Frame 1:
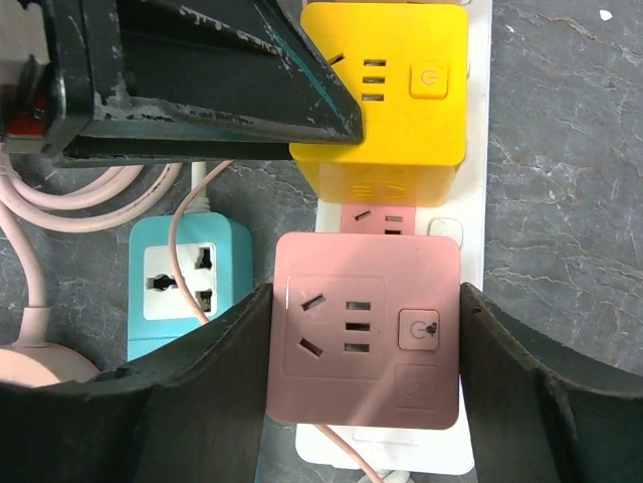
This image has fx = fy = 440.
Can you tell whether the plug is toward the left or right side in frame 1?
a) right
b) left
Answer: b)
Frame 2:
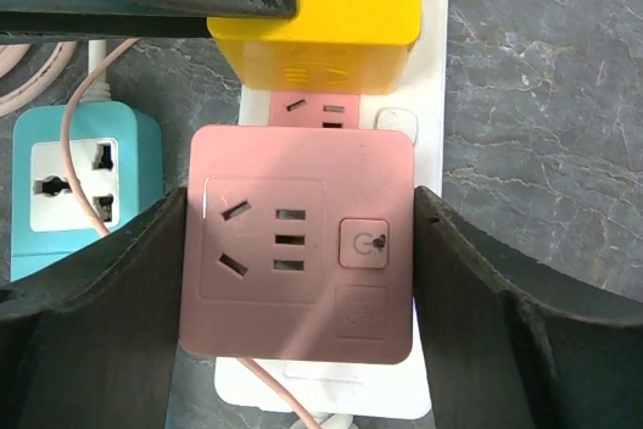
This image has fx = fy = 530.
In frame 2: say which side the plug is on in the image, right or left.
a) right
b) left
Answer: b)
